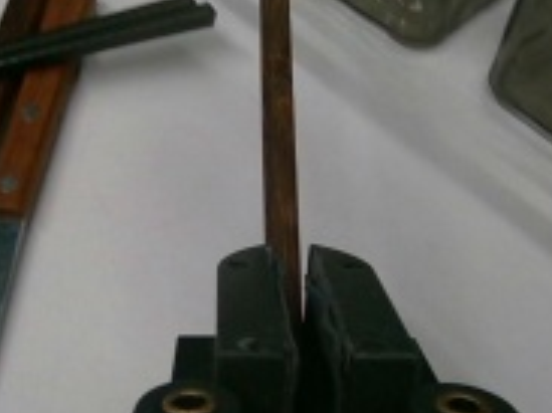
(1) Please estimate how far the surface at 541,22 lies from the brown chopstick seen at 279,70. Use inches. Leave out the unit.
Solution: 3.9
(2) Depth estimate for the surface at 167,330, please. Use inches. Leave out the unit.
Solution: 6.9
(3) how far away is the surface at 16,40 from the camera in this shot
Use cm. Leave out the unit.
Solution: 21.4
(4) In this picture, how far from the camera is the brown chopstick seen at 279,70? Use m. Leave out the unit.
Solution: 0.115
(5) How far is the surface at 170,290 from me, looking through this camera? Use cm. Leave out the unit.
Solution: 18.1
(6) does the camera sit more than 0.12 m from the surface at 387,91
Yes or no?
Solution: yes
